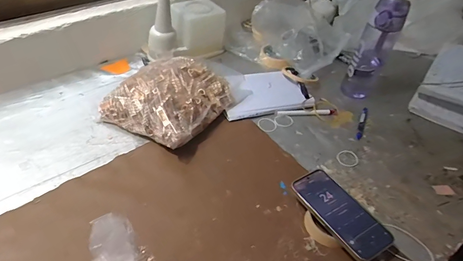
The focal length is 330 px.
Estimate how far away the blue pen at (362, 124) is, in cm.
71.3
